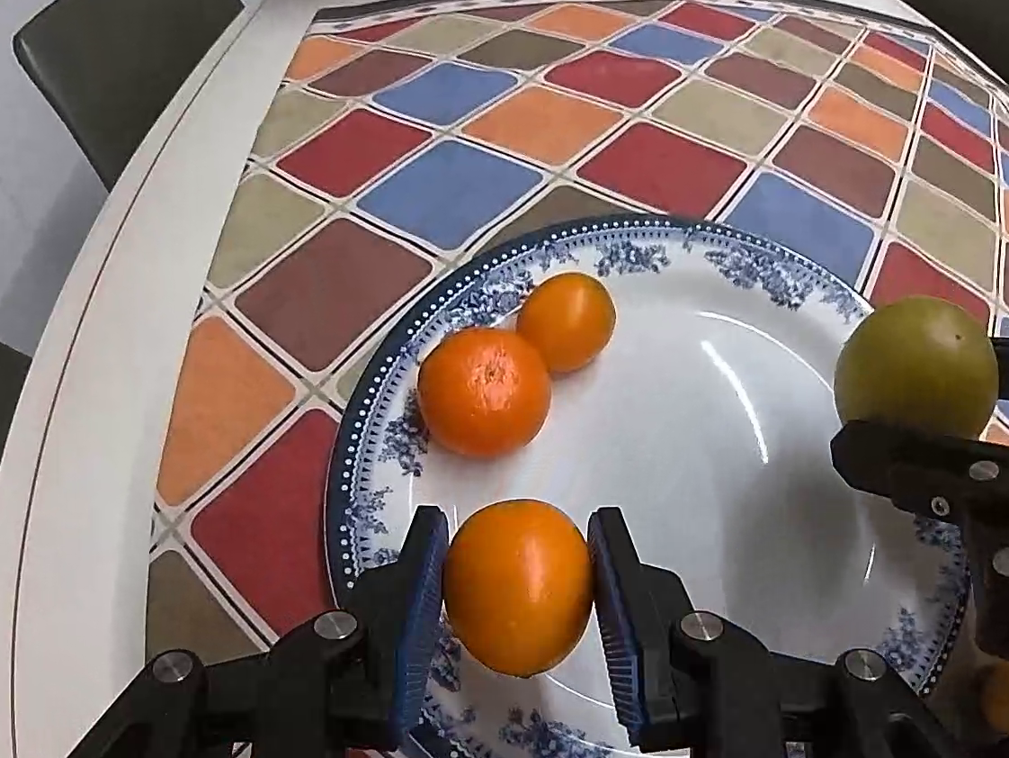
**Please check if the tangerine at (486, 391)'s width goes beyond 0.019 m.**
yes

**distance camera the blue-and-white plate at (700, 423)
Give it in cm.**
17.8 cm

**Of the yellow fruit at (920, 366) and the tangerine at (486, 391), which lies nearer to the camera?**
the yellow fruit

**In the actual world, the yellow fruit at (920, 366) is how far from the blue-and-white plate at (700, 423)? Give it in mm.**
81 mm

